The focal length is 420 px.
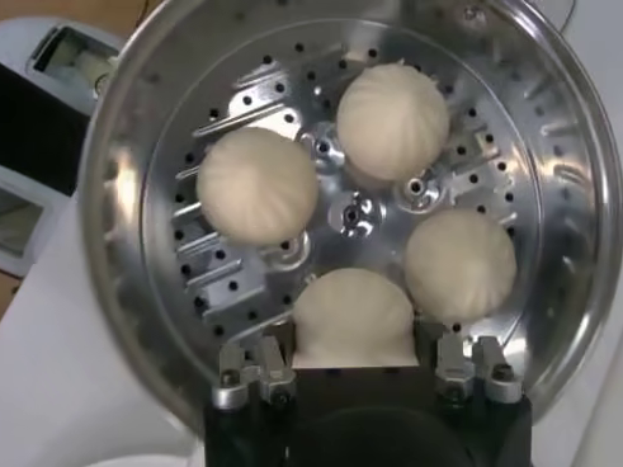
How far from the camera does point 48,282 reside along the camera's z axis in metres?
0.431

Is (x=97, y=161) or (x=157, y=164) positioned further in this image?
(x=157, y=164)

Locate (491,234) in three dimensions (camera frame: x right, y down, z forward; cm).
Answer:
(11.4, 0.0, 25.5)

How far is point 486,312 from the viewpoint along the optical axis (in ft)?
0.804

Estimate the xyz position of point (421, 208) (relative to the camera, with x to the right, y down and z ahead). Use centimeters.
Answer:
(8.1, -1.8, 29.9)

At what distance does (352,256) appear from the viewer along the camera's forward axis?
0.971 ft

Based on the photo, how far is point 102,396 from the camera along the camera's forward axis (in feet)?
1.380

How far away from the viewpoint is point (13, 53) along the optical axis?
0.977 m

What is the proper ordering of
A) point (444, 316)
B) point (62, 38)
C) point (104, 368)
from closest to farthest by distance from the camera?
point (444, 316), point (104, 368), point (62, 38)

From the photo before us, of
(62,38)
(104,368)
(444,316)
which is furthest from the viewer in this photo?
(62,38)

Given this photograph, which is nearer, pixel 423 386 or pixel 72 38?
pixel 423 386

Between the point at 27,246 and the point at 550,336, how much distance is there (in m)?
1.019

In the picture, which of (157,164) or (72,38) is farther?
(72,38)

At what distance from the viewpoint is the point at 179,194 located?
0.963 ft

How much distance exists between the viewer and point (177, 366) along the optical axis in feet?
0.809

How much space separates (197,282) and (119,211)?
0.222 ft

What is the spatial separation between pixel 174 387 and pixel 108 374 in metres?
0.251

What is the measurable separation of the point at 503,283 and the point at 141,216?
9.17 inches

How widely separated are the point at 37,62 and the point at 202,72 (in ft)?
2.986

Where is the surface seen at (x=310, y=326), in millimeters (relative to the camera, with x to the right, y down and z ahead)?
(0, 51, 227)

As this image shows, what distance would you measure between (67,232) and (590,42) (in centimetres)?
62.4

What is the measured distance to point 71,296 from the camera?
430 mm

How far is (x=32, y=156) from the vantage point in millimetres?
848
